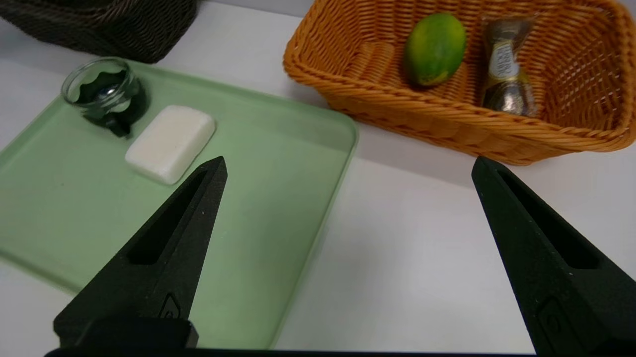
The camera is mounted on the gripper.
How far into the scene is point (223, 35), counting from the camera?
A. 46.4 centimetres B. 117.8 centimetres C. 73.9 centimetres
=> A
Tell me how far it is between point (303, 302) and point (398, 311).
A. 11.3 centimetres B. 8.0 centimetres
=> B
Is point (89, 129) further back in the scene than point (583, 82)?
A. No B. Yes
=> B
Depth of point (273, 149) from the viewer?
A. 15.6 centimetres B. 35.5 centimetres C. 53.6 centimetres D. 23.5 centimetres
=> B
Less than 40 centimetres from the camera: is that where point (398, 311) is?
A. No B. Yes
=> B
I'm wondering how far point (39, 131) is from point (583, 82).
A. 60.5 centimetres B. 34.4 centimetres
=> A
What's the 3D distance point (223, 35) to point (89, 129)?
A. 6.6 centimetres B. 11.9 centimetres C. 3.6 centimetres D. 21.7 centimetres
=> D
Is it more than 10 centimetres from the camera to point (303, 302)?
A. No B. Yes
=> B
